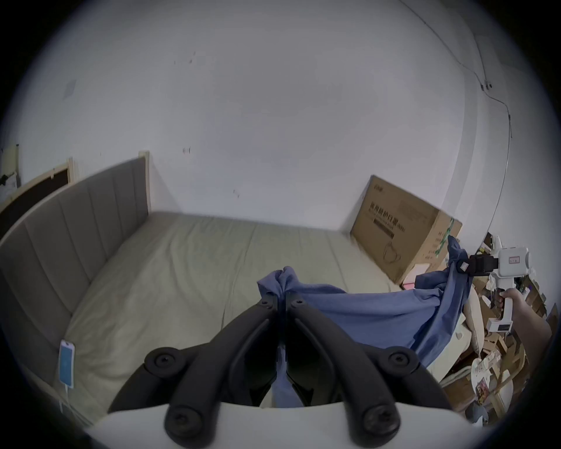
The additional distance from the camera to pixel (330, 191), beyond pixel (188, 165), is 0.269 m.
In the real scene, pixel (145, 207) and pixel (330, 191) are separated by 1.222 m, point to point.
Measured point to point, pixel (188, 165) and pixel (263, 250) are 0.663 m apart.
